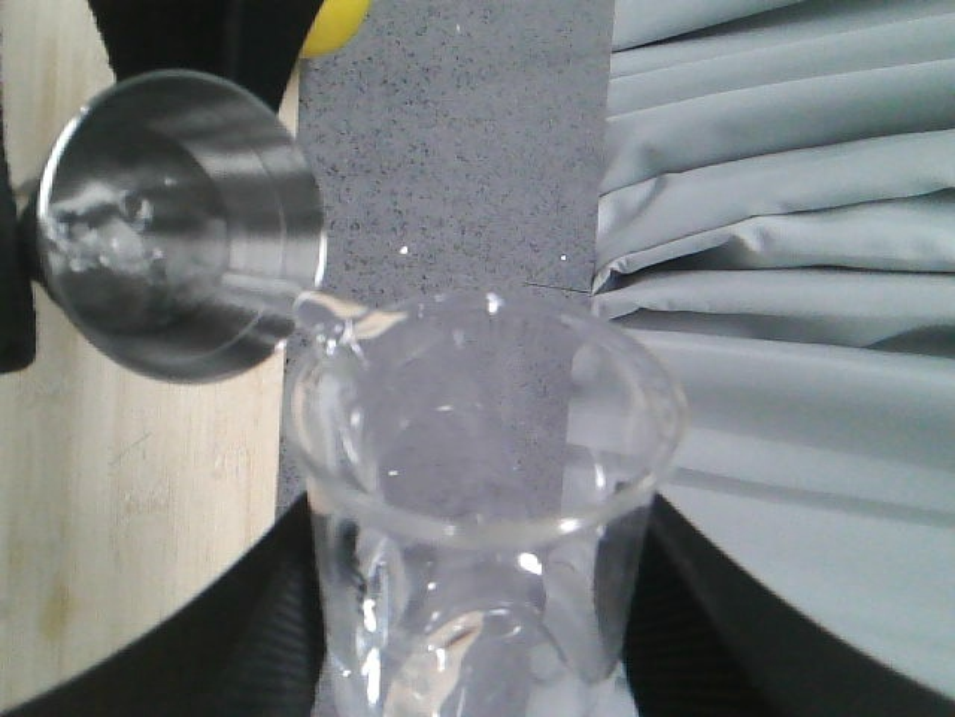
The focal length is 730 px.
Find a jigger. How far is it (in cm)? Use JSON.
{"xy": [172, 224], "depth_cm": 12.6}
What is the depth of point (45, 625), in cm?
28.0
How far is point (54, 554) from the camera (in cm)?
28.1
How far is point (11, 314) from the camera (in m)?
0.110
